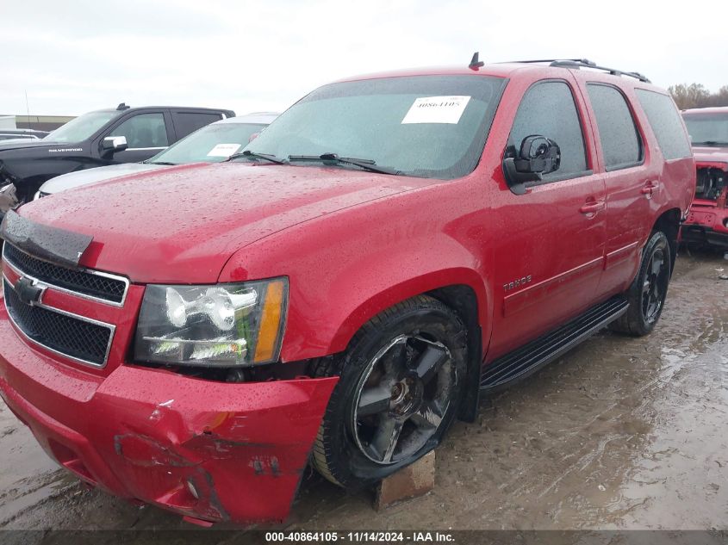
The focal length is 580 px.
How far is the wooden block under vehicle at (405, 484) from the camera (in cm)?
237.9
